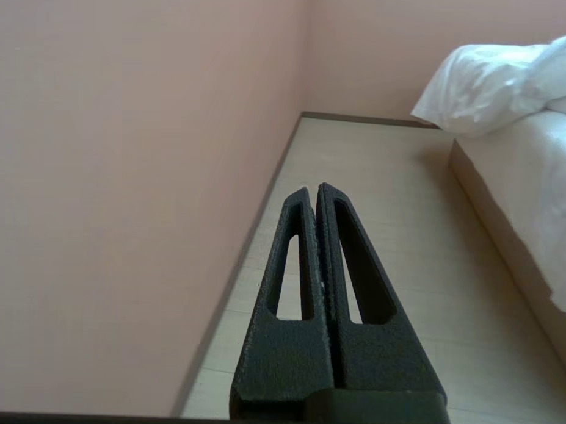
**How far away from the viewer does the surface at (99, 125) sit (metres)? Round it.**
0.43 meters

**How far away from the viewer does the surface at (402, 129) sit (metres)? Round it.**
2.53 meters

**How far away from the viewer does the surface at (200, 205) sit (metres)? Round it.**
0.81 meters

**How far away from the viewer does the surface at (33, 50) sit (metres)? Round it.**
0.33 meters

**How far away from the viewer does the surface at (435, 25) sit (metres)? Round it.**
2.32 meters

